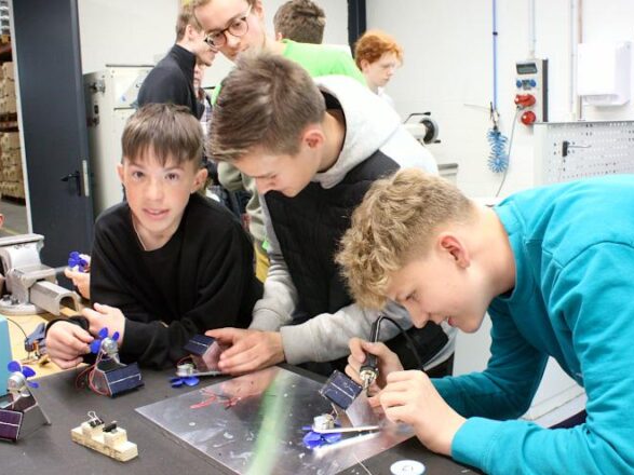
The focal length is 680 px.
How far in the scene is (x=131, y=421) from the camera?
107cm

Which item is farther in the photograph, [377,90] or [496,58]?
[496,58]

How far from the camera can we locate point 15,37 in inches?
153

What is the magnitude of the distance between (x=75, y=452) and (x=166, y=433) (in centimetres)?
13

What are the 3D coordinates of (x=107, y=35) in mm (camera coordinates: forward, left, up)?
(4259, 1285, 1246)

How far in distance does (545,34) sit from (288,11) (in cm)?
234

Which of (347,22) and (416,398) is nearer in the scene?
(416,398)

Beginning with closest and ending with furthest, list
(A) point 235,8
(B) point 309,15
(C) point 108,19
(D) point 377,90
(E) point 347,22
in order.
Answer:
(A) point 235,8 < (B) point 309,15 < (D) point 377,90 < (C) point 108,19 < (E) point 347,22

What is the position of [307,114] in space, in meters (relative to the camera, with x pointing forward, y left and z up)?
(1.24, 0.02, 0.22)

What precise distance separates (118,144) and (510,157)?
8.13ft

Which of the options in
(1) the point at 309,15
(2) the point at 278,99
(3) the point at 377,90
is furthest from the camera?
(3) the point at 377,90

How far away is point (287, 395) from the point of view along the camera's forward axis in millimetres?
1141

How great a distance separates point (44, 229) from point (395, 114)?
10.5 feet

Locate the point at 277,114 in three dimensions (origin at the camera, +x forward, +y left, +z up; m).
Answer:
(1.20, 0.07, 0.22)

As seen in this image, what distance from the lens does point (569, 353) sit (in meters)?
0.98

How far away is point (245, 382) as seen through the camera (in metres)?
1.22

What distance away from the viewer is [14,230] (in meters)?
4.58

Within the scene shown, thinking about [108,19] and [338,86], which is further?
[108,19]

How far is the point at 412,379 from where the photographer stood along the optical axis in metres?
0.98

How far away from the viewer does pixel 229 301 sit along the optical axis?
1442 mm

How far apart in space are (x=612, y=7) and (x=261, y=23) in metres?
2.61

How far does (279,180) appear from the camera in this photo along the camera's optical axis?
127cm

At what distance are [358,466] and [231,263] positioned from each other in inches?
26.0
